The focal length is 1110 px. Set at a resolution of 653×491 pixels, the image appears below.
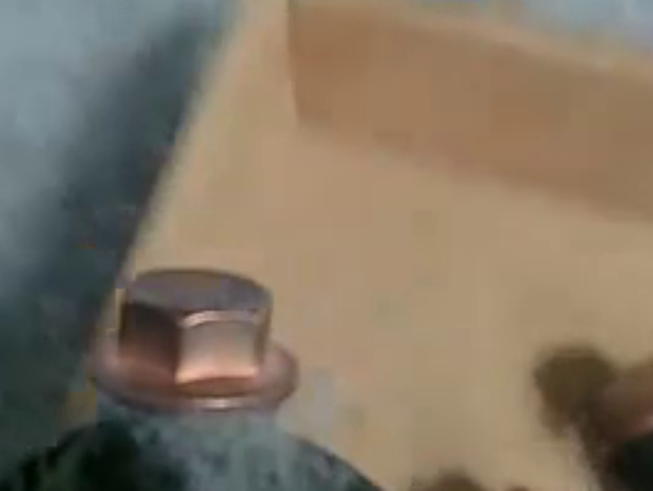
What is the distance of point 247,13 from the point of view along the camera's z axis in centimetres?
19.2

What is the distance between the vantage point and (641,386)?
0.652 ft

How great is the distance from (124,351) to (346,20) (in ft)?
0.324

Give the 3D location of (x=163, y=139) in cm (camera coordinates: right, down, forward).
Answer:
(-3.3, -2.2, 22.5)

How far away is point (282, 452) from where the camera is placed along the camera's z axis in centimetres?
11.1

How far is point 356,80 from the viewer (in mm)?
207

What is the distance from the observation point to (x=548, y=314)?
0.214 metres

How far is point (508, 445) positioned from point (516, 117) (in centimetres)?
5.9

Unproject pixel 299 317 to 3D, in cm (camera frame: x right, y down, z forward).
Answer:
(-0.5, 1.3, 20.9)

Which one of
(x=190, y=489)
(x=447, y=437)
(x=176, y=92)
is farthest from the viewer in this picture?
(x=176, y=92)

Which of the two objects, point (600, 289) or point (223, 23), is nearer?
point (600, 289)

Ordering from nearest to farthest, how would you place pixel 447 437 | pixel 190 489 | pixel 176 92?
pixel 190 489 < pixel 447 437 < pixel 176 92

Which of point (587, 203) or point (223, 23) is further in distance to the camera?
point (223, 23)

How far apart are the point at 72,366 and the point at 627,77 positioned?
0.110 metres

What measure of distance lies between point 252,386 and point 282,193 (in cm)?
11.1

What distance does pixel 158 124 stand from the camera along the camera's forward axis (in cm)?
22.7

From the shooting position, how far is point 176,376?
0.110m

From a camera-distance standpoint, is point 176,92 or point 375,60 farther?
point 176,92

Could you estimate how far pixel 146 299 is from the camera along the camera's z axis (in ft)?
0.366

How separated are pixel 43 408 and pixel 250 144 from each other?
2.39 inches

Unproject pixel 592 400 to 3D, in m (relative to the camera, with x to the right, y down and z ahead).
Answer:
(0.048, 0.028, 0.206)

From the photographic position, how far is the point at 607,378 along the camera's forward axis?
8.25 inches

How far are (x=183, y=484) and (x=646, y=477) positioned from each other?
0.108 m
